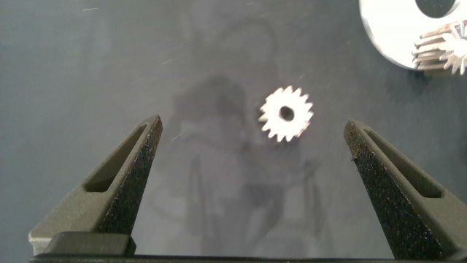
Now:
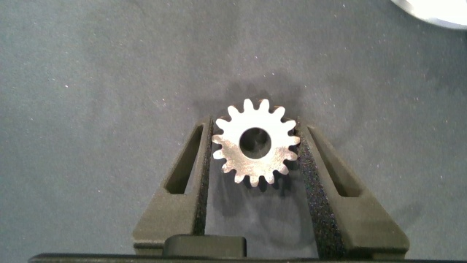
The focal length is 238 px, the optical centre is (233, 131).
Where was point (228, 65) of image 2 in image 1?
[272, 65]
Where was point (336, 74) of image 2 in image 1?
[335, 82]
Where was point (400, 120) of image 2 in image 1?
[367, 116]
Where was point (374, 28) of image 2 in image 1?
[362, 57]
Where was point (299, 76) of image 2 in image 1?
[314, 79]
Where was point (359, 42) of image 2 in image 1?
[352, 65]
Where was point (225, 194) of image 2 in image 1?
[257, 148]
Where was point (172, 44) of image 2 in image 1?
[240, 46]
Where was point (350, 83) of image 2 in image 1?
[343, 89]
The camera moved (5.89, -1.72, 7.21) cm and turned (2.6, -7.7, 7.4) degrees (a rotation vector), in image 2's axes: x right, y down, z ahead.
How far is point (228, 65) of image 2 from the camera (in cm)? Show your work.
In image 1: (272, 65)
Lens distortion: small
With the camera's turn undone = (272, 65) rotated by (-2.6, 7.7, -7.4) degrees = (297, 68)
Parallax in x = 297 − 228 = 69 px
Pixels from centre = 297 − 233 = 64 px
Depth = (focal length × move right − pixels from centre × move ahead) / parallax = (238 × 5.89 − 64 × 7.21) / 69 = (1401.82 − 461.44) / 69 = 940.38 / 69 = 13.6 cm
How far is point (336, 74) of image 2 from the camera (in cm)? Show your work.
In image 1: (335, 82)
Lens distortion: small
With the camera's turn undone = (335, 82) rotated by (-2.6, 7.7, -7.4) degrees = (367, 75)
Parallax in x = 367 − 336 = 31 px
Pixels from centre = 367 − 233 = 134 px
Depth = (focal length × move right − pixels from centre × move ahead) / parallax = (238 × 5.89 − 134 × 7.21) / 31 = (1401.82 − 966.14) / 31 = 435.68 / 31 = 14.1 cm
